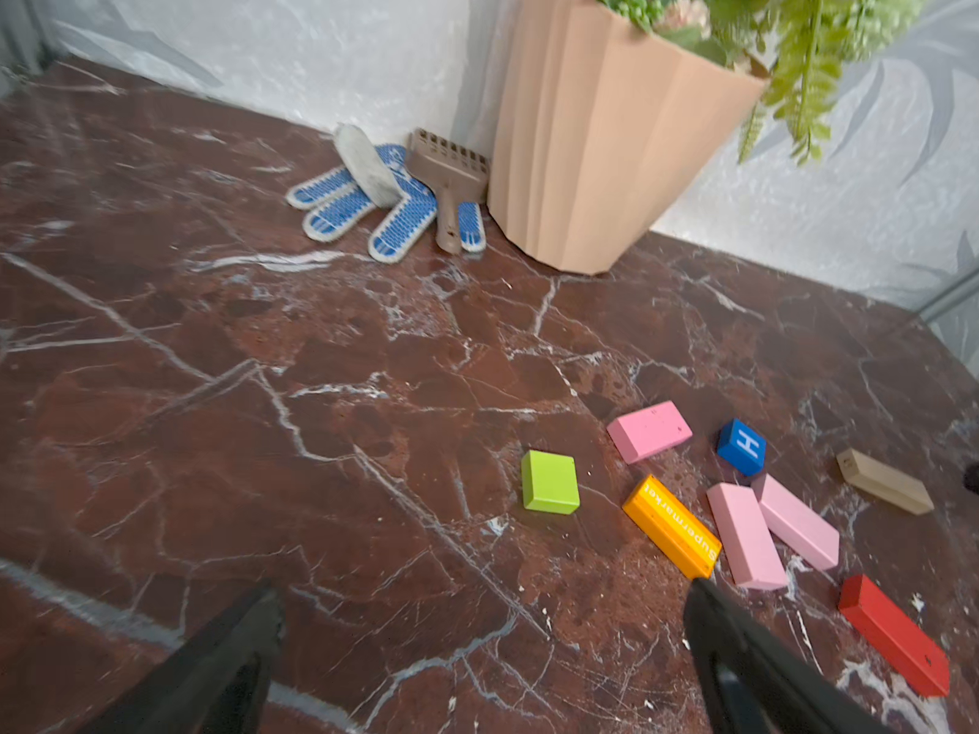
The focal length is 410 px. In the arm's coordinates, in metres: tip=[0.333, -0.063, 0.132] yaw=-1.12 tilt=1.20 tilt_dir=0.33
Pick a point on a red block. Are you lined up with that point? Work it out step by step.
Red block: at (894, 635)
Going straight down, the gripper lands at: (396, 676)
Offset right in the picture ≈ 0.314 m
Offset up in the picture ≈ 0.026 m
Picture right, in the arm's axes = (cos(yaw), sin(yaw)) = (cos(-1.12), sin(-1.12)) = (0.436, -0.900)
Picture up, in the arm's axes = (-sin(yaw), cos(yaw)) = (0.900, 0.436)
Move = offset right · picture right + offset up · picture up = 0.314 · (0.436, -0.900) + 0.026 · (0.900, 0.436) = (0.160, -0.271) m
New position = tip + move = (0.333, -0.063) + (0.160, -0.271) = (0.493, -0.334) m
Length of the move = √(0.160² + (-0.271)²) = 0.315 m
Lined up (within 0.02 m)? 0.315 ≥ 0.02, so no
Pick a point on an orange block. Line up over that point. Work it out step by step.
Orange block: at (670, 526)
Going straight down, the gripper lands at: (396, 676)
Offset right in the picture ≈ 0.158 m
Offset up in the picture ≈ 0.074 m
Picture right, in the arm's axes = (cos(yaw), sin(yaw)) = (cos(-1.12), sin(-1.12)) = (0.436, -0.900)
Picture up, in the arm's axes = (-sin(yaw), cos(yaw)) = (0.900, 0.436)
Move = offset right · picture right + offset up · picture up = 0.158 · (0.436, -0.900) + 0.074 · (0.900, 0.436) = (0.135, -0.110) m
New position = tip + move = (0.333, -0.063) + (0.135, -0.110) = (0.468, -0.173) m
Length of the move = √(0.135² + (-0.110)²) = 0.174 m
Lined up to begin with (within 0.02 m)? 0.174 ≥ 0.02, so no
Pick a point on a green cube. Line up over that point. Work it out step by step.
Green cube: at (550, 482)
Going straight down, the gripper lands at: (396, 676)
Offset right in the picture ≈ 0.077 m
Offset up in the picture ≈ 0.090 m
Picture right, in the arm's axes = (cos(yaw), sin(yaw)) = (cos(-1.12), sin(-1.12)) = (0.436, -0.900)
Picture up, in the arm's axes = (-sin(yaw), cos(yaw)) = (0.900, 0.436)
Move = offset right · picture right + offset up · picture up = 0.077 · (0.436, -0.900) + 0.090 · (0.900, 0.436) = (0.115, -0.030) m
New position = tip + move = (0.333, -0.063) + (0.115, -0.030) = (0.448, -0.093) m
Length of the move = √(0.115² + (-0.030)²) = 0.119 m
Lined up to begin with (within 0.02 m)? 0.119 ≥ 0.02, so no
